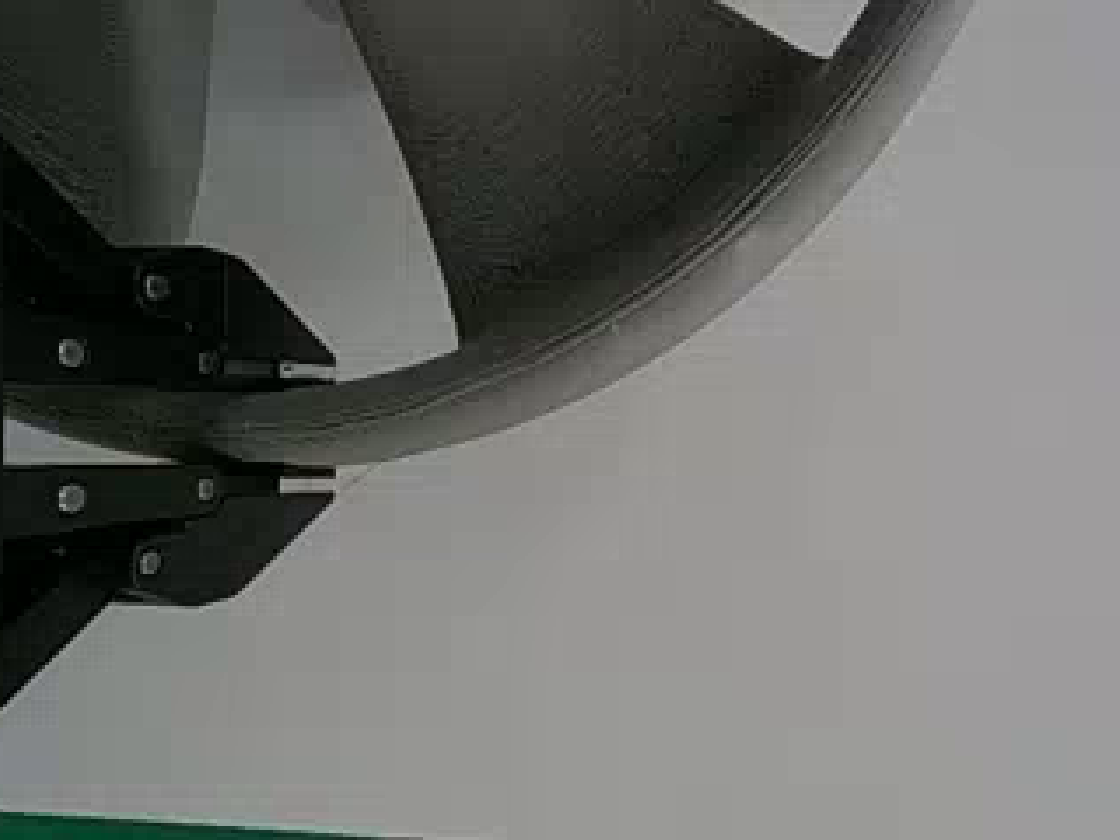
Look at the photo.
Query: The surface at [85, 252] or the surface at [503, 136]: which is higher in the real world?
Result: It's the surface at [85, 252].
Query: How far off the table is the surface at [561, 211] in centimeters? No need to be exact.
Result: It's 11 centimetres up.
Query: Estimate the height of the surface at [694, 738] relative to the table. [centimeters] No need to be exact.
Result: It's 0 centimetres up.
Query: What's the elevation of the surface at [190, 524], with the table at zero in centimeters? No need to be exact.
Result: Its height is 14 centimetres.
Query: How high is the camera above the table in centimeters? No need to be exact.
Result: The camera is at 25 centimetres.
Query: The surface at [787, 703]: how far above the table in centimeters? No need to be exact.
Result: It's 0 centimetres up.
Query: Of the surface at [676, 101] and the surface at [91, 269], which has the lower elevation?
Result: The surface at [676, 101] is lower.
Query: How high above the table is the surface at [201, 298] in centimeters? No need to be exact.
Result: It's 14 centimetres up.
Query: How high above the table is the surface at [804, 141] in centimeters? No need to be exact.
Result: Its height is 14 centimetres.
